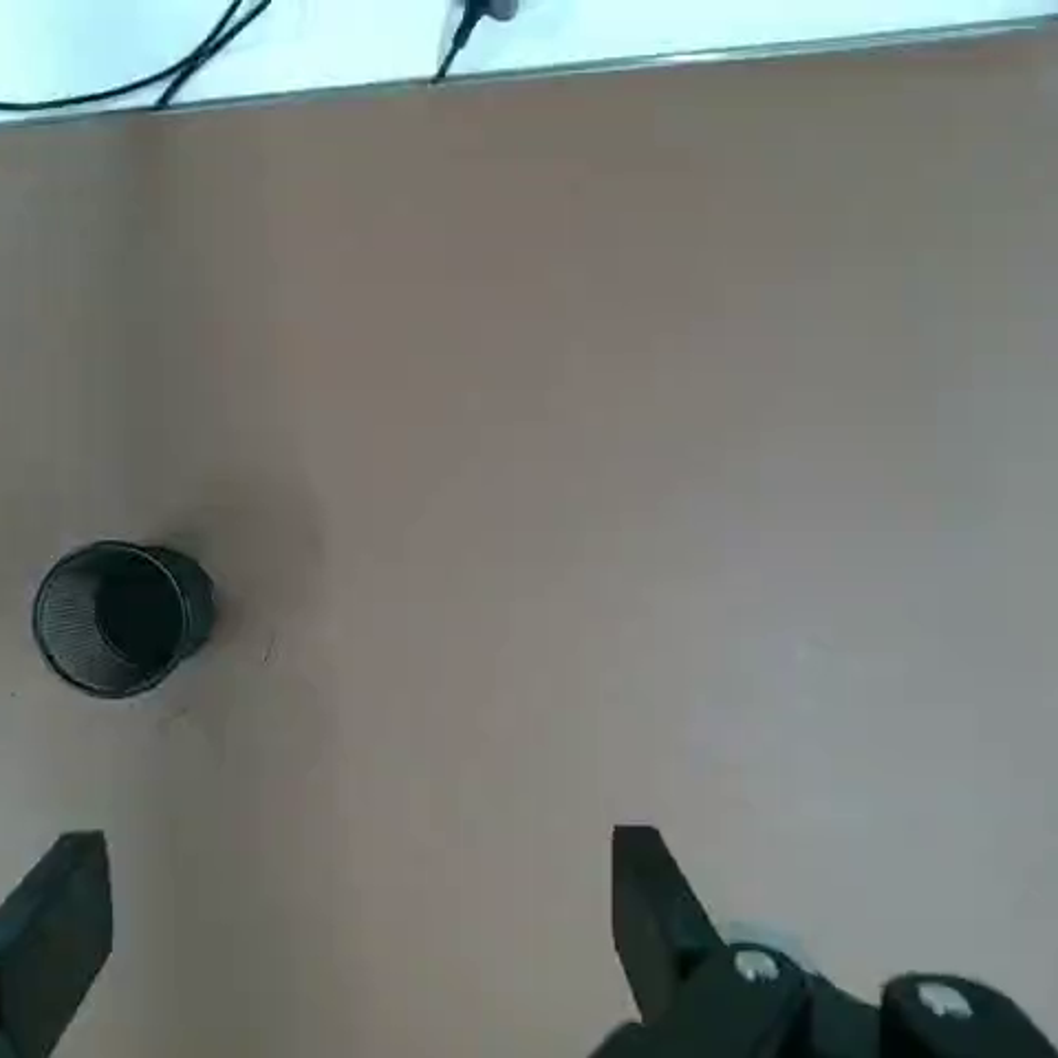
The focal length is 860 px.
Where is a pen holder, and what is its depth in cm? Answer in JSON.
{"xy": [122, 620], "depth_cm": 57.5}
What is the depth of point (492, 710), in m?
0.578
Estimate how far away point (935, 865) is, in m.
0.577
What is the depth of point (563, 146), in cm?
58.4
